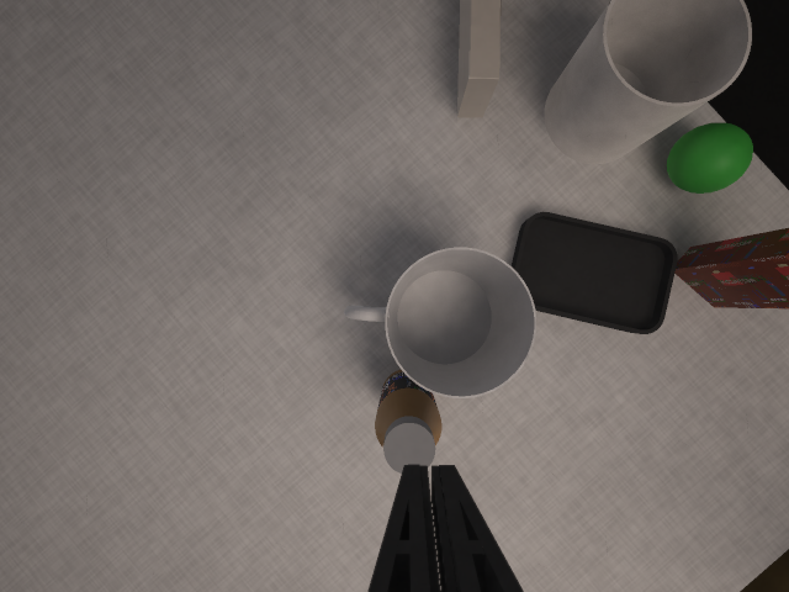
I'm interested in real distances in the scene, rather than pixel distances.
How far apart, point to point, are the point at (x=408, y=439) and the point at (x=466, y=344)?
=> 14.5 cm
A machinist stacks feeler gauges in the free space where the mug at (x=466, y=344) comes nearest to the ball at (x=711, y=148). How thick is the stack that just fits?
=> 18.4 cm
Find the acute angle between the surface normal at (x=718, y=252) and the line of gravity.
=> 90°
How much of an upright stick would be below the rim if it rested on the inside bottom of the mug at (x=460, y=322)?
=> 9.6 cm
